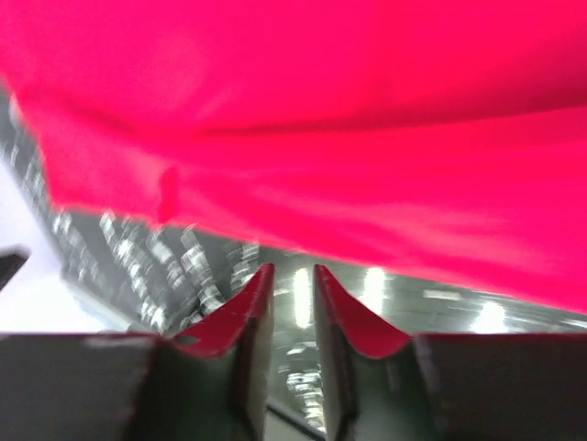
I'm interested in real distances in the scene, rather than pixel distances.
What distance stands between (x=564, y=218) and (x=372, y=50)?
112mm

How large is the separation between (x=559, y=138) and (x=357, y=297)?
0.507 ft

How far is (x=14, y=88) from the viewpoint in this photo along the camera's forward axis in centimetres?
35.9

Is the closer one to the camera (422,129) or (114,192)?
(422,129)

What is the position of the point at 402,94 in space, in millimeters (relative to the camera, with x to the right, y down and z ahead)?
(49, -60, 166)

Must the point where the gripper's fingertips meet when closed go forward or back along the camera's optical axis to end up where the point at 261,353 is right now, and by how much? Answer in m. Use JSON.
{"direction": "back", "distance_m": 0.048}

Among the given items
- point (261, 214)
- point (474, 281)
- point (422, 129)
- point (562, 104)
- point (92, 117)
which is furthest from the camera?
point (92, 117)

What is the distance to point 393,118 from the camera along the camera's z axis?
0.174 meters

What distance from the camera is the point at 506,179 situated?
15.7cm

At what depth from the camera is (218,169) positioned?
0.258 m

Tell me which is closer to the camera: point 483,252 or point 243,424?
point 243,424

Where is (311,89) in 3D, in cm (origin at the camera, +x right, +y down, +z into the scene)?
(0.7, -7.1, 18.8)

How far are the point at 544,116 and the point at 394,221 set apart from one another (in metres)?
0.086

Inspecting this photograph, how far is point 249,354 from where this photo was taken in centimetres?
7.7

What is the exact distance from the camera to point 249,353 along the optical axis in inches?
3.04

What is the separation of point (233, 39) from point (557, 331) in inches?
9.17

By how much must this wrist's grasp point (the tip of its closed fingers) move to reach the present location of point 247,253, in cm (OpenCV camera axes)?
(-4.0, 0.4, 14.9)

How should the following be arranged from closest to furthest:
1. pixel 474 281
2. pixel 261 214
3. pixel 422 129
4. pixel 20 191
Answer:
pixel 422 129 → pixel 474 281 → pixel 261 214 → pixel 20 191

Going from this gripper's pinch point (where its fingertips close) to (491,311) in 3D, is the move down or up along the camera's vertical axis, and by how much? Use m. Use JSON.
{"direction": "down", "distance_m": 0.030}

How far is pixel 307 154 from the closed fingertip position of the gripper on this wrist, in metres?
0.085

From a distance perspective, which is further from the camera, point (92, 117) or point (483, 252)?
point (92, 117)

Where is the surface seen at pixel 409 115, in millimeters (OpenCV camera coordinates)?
(53, -52, 169)

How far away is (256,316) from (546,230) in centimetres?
14.2

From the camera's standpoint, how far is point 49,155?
0.371 metres

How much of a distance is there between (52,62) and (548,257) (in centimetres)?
38.4

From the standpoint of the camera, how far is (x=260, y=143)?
226mm

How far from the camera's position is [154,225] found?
35.3 centimetres
